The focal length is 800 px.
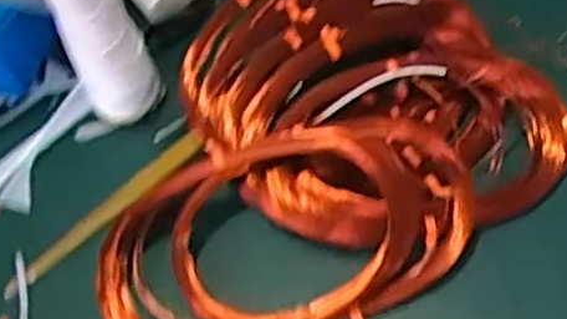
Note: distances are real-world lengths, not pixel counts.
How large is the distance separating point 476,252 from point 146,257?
0.734ft

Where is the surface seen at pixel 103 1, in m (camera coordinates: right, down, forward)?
(-0.122, -0.108, 0.561)

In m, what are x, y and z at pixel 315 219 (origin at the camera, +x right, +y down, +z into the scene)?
(0.023, 0.042, 0.564)

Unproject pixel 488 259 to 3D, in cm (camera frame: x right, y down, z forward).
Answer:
(13.6, 6.7, 52.5)

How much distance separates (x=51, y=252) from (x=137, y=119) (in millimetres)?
119

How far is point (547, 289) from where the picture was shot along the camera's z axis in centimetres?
52.1

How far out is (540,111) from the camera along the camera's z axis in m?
0.539

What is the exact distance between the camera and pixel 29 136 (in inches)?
25.21

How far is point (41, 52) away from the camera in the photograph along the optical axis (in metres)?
0.655

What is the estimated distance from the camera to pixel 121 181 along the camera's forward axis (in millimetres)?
612

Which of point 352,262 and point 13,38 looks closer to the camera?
point 352,262

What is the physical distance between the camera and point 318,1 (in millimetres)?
623

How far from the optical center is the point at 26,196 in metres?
0.610

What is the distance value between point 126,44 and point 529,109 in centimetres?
29.1

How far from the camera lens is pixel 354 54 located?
602mm

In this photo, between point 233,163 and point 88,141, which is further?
point 88,141

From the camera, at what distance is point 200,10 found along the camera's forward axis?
69.1 cm

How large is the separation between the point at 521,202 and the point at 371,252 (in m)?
0.111

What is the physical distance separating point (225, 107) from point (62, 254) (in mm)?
152

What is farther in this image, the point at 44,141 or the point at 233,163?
the point at 44,141

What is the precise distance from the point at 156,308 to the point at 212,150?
0.109 metres
